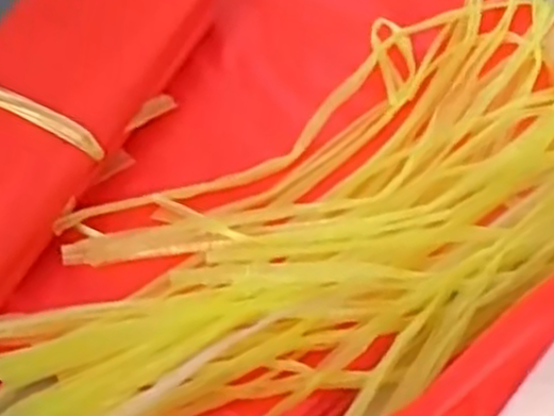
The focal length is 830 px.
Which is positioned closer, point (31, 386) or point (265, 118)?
point (31, 386)

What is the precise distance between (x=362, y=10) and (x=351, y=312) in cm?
27.3

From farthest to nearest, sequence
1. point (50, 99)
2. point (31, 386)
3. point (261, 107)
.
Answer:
point (261, 107) → point (50, 99) → point (31, 386)

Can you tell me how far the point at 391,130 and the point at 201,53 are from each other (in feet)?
0.500

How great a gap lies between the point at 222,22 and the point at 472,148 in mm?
214

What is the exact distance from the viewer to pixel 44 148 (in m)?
0.506

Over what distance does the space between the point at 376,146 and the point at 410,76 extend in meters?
0.063

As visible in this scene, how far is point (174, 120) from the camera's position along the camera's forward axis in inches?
22.38

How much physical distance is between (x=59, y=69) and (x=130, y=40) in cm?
5.7

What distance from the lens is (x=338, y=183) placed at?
53.4 cm

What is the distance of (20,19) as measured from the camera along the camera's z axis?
572 mm

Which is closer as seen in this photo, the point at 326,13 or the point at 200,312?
the point at 200,312

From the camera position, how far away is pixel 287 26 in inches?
24.75

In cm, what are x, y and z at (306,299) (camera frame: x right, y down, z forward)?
(1.7, 5.1, 46.0)

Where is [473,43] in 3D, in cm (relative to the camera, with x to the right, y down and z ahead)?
(13.2, -11.0, 56.2)

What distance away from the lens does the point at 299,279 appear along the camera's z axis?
46.6 cm

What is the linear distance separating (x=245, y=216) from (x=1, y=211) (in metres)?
0.141

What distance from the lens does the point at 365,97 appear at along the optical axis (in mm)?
562

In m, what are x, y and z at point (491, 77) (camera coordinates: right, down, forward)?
(0.140, -0.085, 0.543)

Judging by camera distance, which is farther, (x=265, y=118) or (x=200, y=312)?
(x=265, y=118)

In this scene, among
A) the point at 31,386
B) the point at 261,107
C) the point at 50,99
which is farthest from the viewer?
the point at 261,107

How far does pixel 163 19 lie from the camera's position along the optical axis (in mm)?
603

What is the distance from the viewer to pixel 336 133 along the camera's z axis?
553mm
